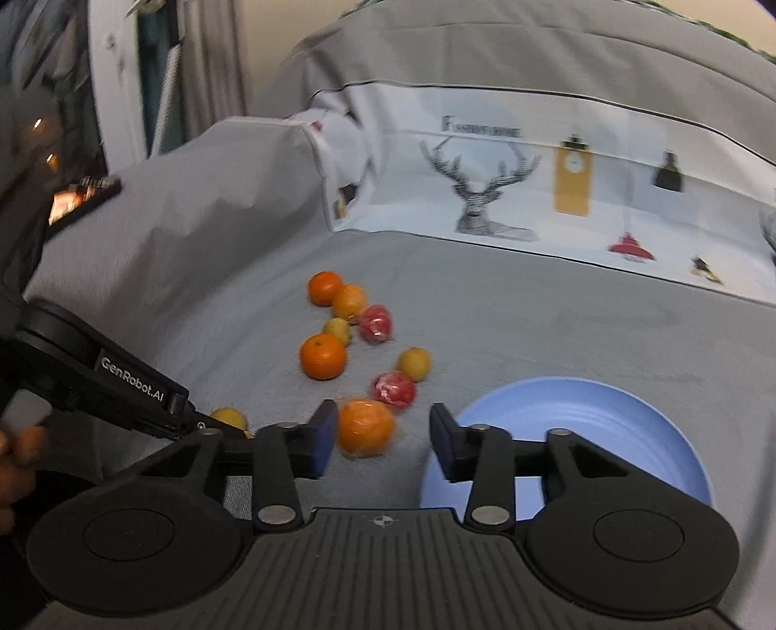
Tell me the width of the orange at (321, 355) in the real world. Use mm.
The true width of the orange at (321, 355) is 38 mm.
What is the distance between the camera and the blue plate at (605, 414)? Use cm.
The range from the camera to the blue plate at (605, 414) is 23.0 cm.
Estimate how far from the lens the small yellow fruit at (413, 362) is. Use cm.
The small yellow fruit at (413, 362) sits 28.2 cm from the camera.
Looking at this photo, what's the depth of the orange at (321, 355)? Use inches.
The estimated depth of the orange at (321, 355) from the camera is 11.1 in.
